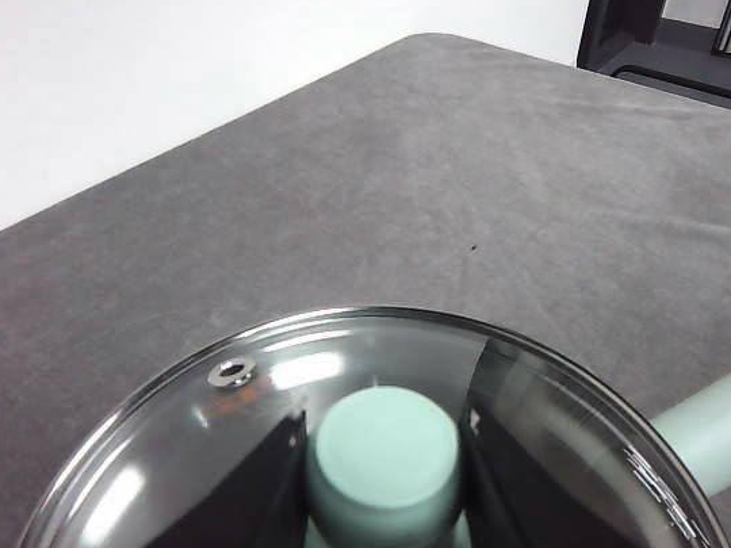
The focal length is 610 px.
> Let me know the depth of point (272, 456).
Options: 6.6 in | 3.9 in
3.9 in
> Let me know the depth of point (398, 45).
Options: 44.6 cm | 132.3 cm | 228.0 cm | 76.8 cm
76.8 cm
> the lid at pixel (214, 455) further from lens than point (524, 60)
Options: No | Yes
No
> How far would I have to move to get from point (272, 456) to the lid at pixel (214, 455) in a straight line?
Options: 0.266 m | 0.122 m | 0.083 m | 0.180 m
0.083 m
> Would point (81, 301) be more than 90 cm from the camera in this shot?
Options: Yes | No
No
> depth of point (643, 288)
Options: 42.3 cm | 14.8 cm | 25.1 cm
42.3 cm
